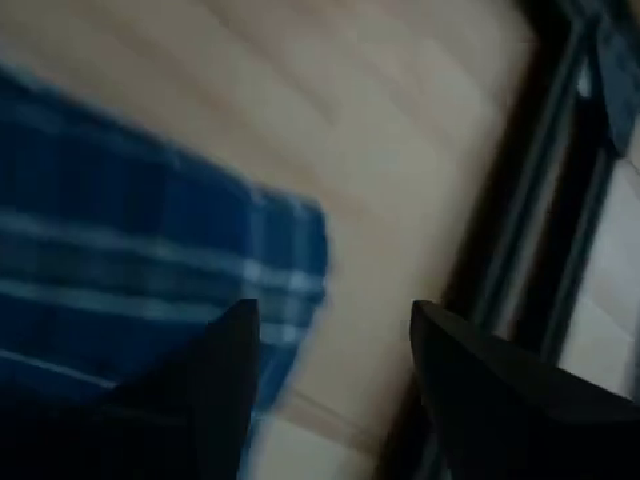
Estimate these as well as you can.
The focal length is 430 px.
1. Work out how far pixel column 88, row 26 is from the camera's viewpoint.
131 mm.
2. I'd like the distance from the camera to pixel column 346, row 332.
180 mm.
3. How far off is pixel column 215, row 195 from whoever took this picture?
151 mm.
4. What's the distance from my viewpoint to pixel column 604, row 256?
289 mm.
5. If you stretched a string from pixel column 439, row 418 straight to pixel column 346, row 332, how long would it be?
92 mm.
6. Please verify whether the lens is less than 200 mm from pixel column 40, row 164.
Yes.
7. Please tell me whether pixel column 439, row 418 or pixel column 447, row 231 is farther from the camera.
Pixel column 447, row 231.
8. Let me check the distance from pixel column 215, row 195 to pixel column 447, row 231.
118 mm.
